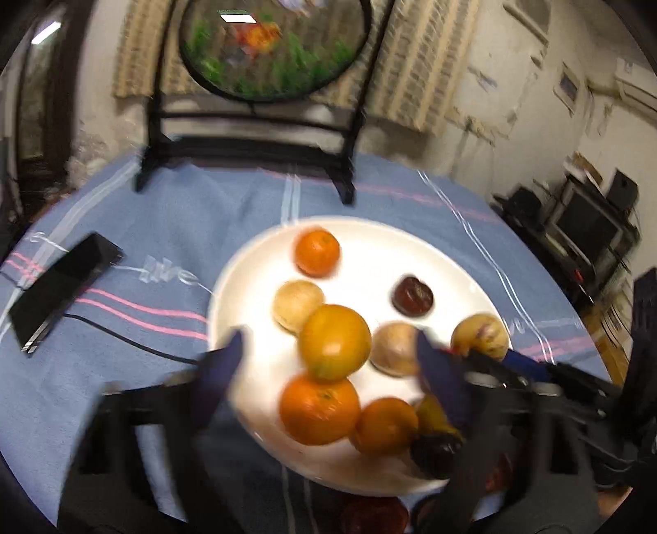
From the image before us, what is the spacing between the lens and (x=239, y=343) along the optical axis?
10.0cm

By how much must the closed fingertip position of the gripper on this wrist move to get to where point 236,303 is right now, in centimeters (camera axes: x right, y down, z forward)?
(-6.6, -0.4, 4.0)

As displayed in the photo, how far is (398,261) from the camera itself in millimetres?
269

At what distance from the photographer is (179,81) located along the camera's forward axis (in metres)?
0.696

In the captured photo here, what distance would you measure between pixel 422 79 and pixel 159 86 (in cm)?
85.3

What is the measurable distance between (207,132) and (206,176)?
74.0 cm

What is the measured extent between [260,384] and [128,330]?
4.42 inches

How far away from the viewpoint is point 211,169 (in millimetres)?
371

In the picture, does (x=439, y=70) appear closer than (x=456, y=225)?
No

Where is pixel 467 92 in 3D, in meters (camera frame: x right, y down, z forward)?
(0.633, -0.766, 0.830)

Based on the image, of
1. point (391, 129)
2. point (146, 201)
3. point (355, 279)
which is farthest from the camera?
point (391, 129)

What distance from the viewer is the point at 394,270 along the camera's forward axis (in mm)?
263

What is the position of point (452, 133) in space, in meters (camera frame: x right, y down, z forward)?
(0.573, -0.588, 0.960)

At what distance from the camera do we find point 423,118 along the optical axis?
832 mm

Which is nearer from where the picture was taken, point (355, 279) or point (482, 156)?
point (355, 279)

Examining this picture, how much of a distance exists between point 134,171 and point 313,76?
1.092ft

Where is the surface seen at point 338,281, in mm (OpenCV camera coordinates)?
(10, 19, 236)

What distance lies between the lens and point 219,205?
28.7 centimetres

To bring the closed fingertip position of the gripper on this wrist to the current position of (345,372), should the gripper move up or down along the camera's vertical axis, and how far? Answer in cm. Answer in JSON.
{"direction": "down", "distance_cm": 2.2}

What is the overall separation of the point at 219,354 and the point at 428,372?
8.6cm

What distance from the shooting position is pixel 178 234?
0.229 m

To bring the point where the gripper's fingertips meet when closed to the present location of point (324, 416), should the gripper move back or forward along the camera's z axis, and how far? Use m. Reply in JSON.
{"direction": "back", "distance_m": 0.024}

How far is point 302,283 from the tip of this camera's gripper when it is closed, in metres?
0.052

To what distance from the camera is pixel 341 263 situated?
0.827 ft

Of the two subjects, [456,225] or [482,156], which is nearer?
[456,225]

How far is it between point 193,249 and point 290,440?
186mm

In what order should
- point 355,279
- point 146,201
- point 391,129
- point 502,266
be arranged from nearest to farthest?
point 355,279 < point 146,201 < point 502,266 < point 391,129
